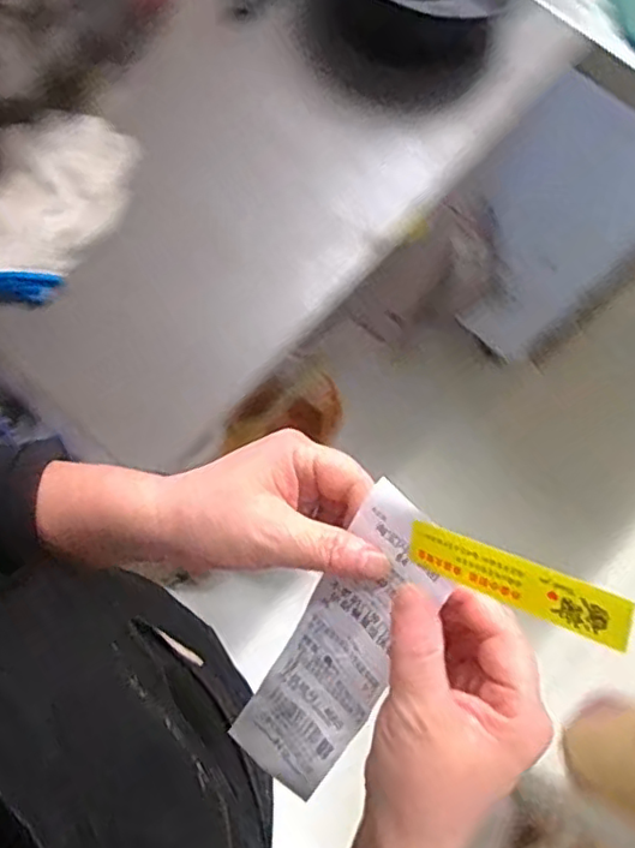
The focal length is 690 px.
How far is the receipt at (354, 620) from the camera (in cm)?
33.6
